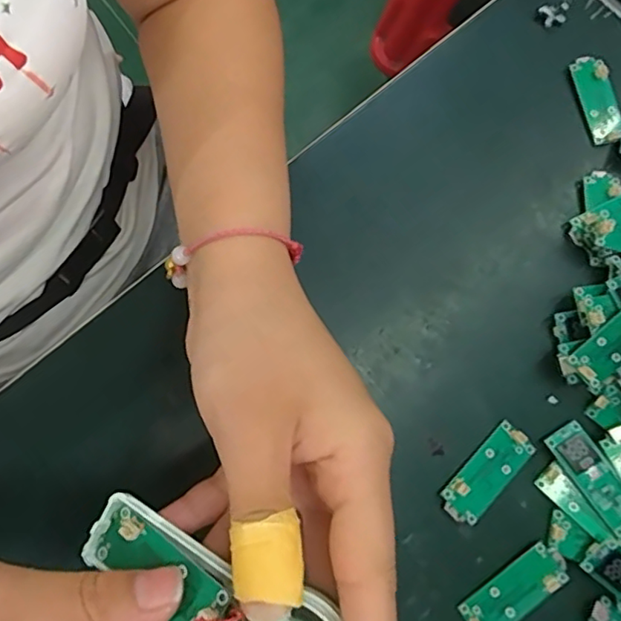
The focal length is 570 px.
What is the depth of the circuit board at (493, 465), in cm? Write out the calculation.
Endpoints: (522, 431), (450, 516)
Actual size ~ 5.2 cm
Size in the image = sqrt((522 - 450)**2 + (516 - 431)**2) = 111 px
Depth = focal length * actual size / size in the image = 570 * 5.2 / 111 = 26.7 cm
